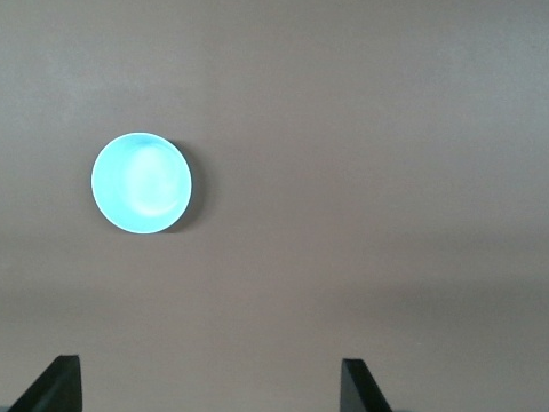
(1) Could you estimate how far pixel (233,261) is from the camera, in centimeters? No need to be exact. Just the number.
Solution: 57
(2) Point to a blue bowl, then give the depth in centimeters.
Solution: (142,183), 55 cm
